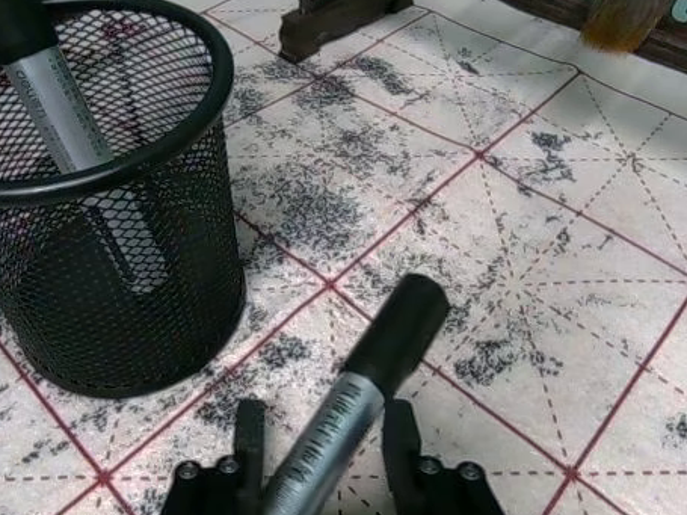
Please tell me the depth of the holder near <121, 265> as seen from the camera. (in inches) Somewhere near 6.0 inches.
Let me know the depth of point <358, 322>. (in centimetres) The depth is 22.1 centimetres.
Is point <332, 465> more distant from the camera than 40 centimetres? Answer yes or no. No.
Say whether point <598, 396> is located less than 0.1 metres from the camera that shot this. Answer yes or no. No.
